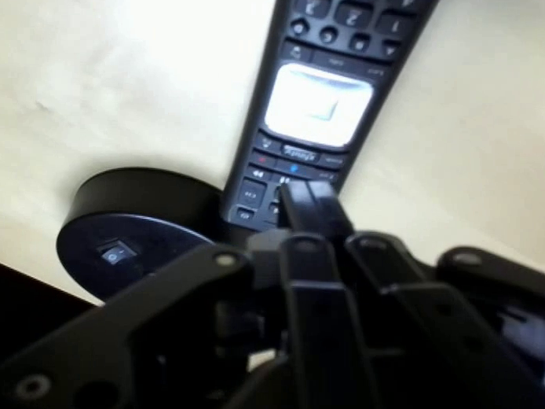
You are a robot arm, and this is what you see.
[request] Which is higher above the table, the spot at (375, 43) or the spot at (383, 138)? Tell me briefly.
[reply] It's the spot at (375, 43).
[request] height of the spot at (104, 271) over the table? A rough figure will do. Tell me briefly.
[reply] It's 4 cm up.
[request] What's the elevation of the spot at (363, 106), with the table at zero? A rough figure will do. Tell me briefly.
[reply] Its height is 3 cm.
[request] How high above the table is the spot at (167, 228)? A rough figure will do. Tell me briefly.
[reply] It's 3 cm up.
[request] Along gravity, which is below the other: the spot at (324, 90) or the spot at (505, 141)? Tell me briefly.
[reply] The spot at (505, 141) is lower.
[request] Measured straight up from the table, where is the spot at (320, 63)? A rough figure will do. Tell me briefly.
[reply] Its height is 3 cm.
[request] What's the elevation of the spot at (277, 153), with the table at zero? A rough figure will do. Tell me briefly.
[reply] Its height is 3 cm.
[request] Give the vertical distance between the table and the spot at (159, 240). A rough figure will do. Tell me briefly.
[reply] Its height is 3 cm.
